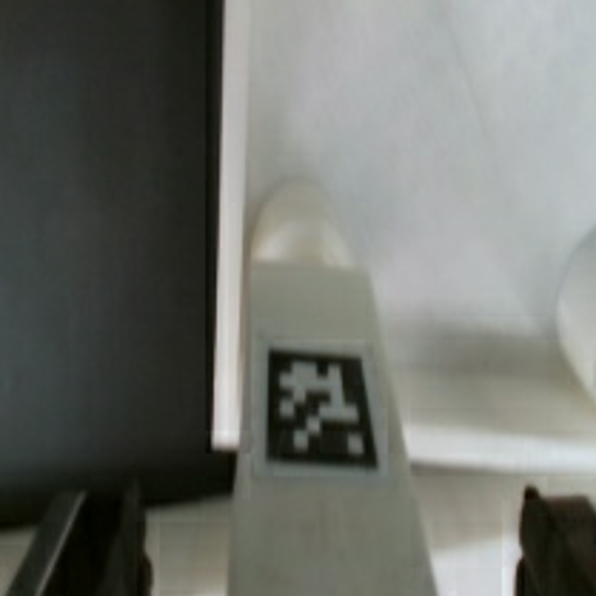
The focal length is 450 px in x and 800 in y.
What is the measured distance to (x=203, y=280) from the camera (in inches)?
6.15

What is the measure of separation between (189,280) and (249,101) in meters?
0.041

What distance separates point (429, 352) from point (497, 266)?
0.097 feet

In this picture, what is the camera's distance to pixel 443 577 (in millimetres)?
155

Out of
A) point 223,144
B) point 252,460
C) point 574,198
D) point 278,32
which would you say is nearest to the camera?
point 252,460

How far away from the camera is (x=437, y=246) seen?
0.520ft

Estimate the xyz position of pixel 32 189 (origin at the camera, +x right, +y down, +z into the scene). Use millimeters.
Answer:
(-85, -19, 145)

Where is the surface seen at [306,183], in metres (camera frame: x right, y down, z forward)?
(0.003, -0.021, 0.149)

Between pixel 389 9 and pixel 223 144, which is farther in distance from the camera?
pixel 389 9

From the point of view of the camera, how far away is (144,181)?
0.147m

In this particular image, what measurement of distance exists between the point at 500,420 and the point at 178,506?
0.116m

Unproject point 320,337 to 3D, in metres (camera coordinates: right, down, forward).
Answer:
(0.005, 0.005, 0.098)

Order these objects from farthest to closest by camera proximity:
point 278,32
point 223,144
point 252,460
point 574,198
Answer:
point 574,198, point 278,32, point 223,144, point 252,460

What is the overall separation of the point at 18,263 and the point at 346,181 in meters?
0.109

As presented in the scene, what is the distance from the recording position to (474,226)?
0.519 feet

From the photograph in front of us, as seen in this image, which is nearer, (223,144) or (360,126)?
(223,144)

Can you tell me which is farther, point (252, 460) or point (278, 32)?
point (278, 32)

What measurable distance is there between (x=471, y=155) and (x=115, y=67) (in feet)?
0.384

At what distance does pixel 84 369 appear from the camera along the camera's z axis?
0.519ft

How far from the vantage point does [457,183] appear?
0.155 metres

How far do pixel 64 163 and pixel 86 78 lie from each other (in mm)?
17

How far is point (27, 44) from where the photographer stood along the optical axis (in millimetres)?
136

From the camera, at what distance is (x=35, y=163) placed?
143 mm
